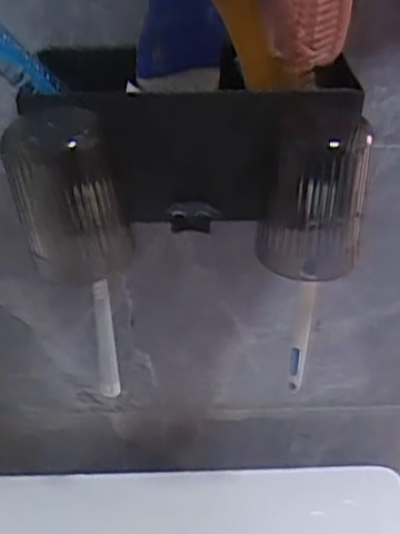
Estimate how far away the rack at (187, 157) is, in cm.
45.5
